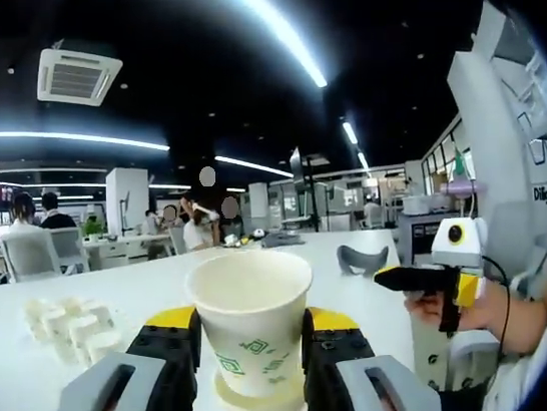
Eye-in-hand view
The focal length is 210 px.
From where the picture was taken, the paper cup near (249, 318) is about 3.2 inches away.
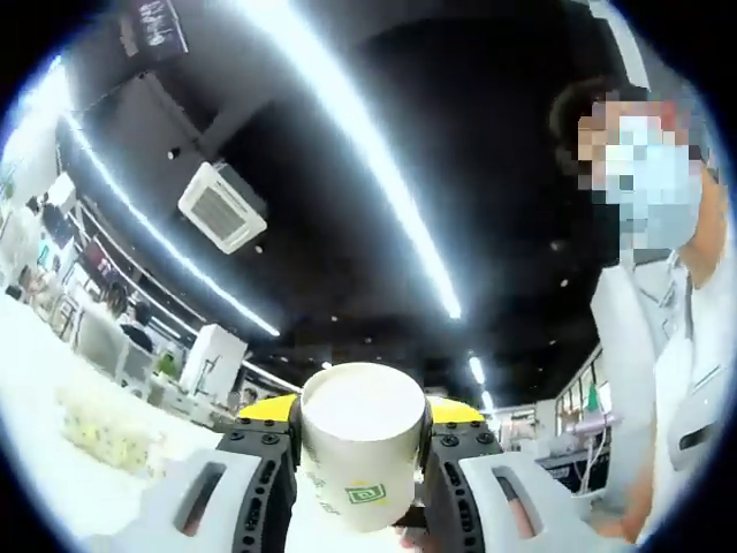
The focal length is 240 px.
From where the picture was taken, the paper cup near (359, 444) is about 3.3 inches away.
